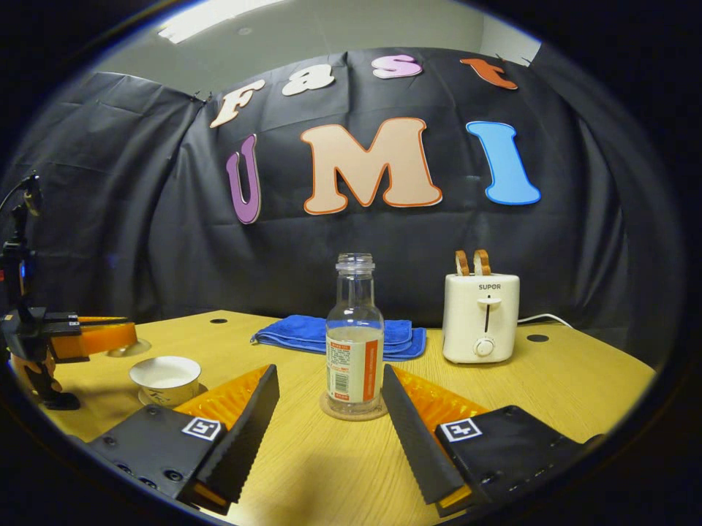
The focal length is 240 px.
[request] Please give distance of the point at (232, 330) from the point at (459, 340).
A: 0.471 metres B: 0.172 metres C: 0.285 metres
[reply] A
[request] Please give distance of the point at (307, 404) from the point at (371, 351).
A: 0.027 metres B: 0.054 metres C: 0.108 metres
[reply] C
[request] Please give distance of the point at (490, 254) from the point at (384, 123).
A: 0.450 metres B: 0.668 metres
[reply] A
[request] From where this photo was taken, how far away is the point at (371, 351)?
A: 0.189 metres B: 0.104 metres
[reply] A
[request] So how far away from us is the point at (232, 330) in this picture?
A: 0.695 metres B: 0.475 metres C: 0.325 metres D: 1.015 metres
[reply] B
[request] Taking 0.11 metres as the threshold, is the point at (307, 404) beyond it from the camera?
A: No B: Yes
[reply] B
